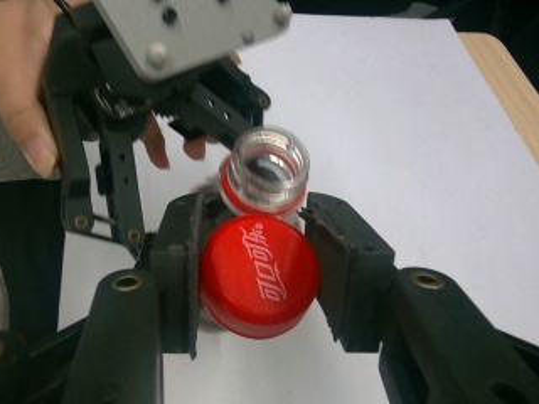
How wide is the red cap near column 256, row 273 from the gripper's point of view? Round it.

The estimated width of the red cap near column 256, row 273 is 3 centimeters.

